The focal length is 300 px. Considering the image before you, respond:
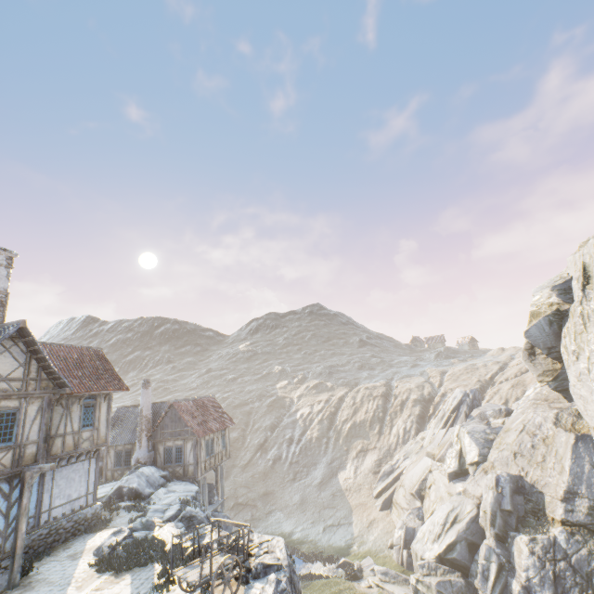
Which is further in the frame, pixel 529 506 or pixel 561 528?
pixel 529 506

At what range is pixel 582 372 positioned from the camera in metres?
17.5

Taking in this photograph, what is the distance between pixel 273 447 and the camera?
4916 centimetres

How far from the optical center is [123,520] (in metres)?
16.6

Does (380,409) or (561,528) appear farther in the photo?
(380,409)

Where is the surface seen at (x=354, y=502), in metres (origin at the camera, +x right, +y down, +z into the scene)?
(6.76, 24.33, 35.16)

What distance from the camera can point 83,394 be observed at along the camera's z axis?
53.4 ft

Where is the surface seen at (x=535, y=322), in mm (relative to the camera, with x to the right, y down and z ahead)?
(18586, 1993, 23188)

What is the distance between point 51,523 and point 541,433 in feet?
101

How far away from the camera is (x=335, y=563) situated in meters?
26.4

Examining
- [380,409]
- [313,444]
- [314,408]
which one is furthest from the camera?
[314,408]

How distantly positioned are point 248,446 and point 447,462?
33.9 m

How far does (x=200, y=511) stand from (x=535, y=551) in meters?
19.1

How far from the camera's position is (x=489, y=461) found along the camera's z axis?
79.5ft

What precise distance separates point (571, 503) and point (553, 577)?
3.93 m

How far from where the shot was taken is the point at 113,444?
83.9 ft

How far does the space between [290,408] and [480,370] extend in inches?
1492

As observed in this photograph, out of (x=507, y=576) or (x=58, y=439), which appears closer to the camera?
(x=58, y=439)

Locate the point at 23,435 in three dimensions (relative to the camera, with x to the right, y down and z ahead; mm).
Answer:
(-11533, 5854, 12531)

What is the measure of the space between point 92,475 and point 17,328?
9810mm

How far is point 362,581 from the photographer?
23297mm

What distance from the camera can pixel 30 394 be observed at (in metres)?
13.0

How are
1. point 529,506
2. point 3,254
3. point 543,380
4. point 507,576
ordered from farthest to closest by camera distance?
point 543,380 > point 529,506 > point 507,576 > point 3,254
